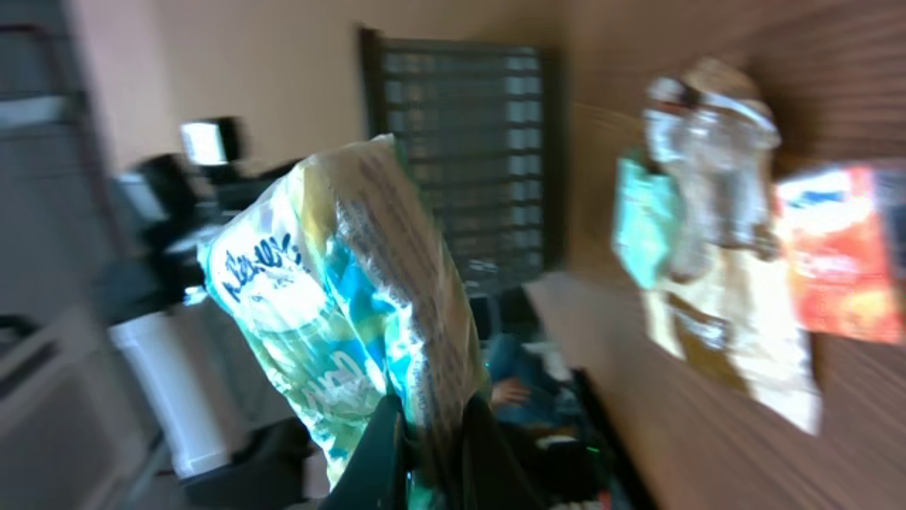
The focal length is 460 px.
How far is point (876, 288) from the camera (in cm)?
18.7
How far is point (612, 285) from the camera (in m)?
0.531
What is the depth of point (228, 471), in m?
0.489
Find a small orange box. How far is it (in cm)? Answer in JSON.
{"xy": [841, 204], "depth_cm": 19.9}
